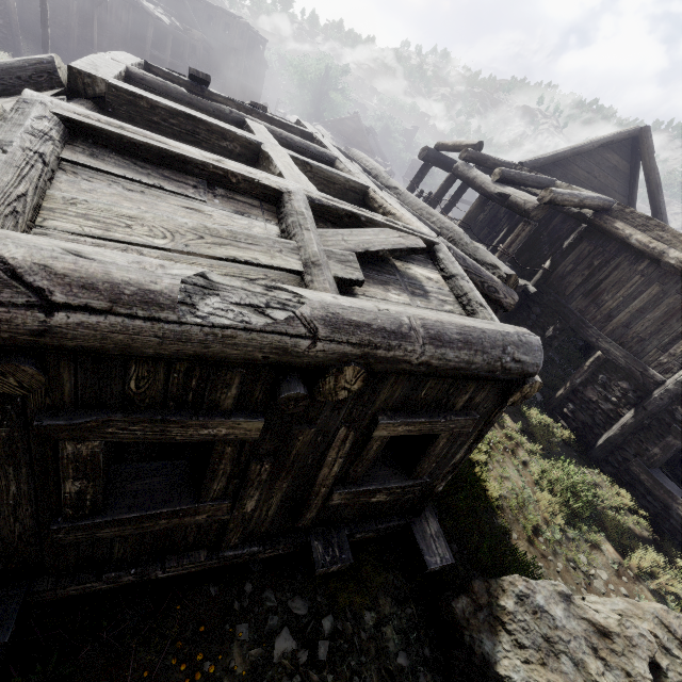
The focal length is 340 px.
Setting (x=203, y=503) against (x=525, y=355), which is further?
(x=525, y=355)

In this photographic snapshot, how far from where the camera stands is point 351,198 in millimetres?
6559

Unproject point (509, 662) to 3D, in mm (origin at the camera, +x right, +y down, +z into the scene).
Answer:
(1913, 3638, 3861)

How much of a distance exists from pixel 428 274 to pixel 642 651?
5.08 meters

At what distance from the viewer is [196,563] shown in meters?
3.49

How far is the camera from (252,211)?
3463 mm

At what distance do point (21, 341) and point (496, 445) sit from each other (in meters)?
8.54

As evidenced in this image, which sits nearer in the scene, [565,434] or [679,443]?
[679,443]

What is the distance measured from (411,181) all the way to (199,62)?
39303mm

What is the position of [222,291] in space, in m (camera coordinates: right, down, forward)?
(-0.74, -0.31, 2.13)

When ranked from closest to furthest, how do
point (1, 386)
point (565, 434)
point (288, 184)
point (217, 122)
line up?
point (1, 386) → point (288, 184) → point (217, 122) → point (565, 434)

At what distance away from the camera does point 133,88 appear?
4.74m

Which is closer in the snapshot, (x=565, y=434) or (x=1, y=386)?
(x=1, y=386)

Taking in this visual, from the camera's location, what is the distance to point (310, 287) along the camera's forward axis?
2.87 metres

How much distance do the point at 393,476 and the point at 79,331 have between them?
3483mm

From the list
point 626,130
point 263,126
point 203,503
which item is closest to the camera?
point 203,503

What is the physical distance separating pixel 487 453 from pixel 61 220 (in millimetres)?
8163

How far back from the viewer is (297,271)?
2982 millimetres

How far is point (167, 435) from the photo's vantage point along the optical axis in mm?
2312

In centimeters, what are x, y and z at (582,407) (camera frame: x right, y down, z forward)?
(683, 188, 965)

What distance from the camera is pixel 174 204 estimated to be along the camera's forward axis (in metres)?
2.97

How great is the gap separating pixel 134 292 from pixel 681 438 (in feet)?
35.9

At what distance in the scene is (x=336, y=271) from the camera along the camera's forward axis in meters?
3.18
